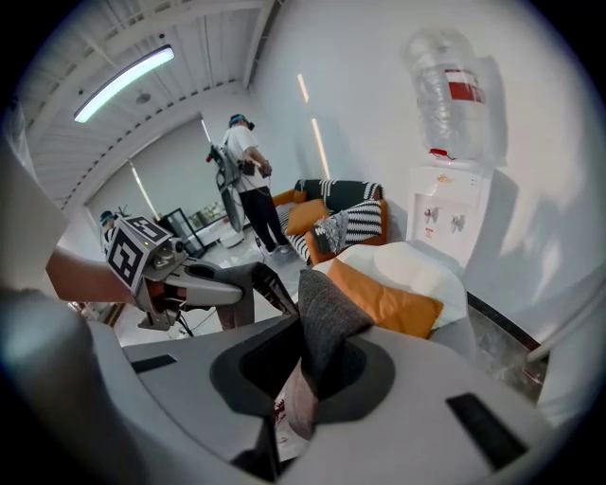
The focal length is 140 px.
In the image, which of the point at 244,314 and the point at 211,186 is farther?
the point at 211,186

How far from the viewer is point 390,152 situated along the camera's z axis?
73.1 cm

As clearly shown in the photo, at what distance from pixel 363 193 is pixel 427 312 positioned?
0.912m

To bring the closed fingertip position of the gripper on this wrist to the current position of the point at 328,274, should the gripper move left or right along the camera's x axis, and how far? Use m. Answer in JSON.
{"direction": "right", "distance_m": 0.117}

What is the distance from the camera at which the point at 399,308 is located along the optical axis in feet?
1.417

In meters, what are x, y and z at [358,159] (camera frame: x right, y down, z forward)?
(0.411, -0.669, 0.998)

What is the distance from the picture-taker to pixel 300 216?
1.259 metres

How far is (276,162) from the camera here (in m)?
2.495

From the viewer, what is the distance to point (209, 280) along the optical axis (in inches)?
6.44

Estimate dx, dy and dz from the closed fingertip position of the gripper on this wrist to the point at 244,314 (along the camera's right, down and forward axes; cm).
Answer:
(-7.9, 4.4, 7.3)

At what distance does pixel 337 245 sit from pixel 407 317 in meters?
0.523

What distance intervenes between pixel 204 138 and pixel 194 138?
0.213 m

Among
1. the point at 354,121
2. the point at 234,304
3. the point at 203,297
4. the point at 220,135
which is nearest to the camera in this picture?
the point at 203,297

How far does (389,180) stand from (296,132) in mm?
1361

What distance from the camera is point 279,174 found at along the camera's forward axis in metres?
2.597

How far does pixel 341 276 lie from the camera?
2.083ft

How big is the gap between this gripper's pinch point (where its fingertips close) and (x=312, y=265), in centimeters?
85.4

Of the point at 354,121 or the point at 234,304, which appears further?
the point at 354,121

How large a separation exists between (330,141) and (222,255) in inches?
92.54

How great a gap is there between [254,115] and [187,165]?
159.6cm

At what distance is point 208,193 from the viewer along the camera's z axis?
2460 millimetres

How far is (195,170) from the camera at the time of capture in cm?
219.2

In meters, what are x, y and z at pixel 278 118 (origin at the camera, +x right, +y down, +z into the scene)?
(-0.403, -1.843, 1.687)

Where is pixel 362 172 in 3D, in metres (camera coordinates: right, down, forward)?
(0.448, -0.573, 1.036)

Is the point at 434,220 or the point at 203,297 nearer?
the point at 203,297

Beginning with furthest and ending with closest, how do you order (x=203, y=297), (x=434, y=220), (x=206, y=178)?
(x=206, y=178), (x=434, y=220), (x=203, y=297)

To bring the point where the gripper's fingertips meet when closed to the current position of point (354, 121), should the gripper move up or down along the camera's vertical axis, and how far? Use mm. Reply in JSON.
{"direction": "up", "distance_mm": 937}
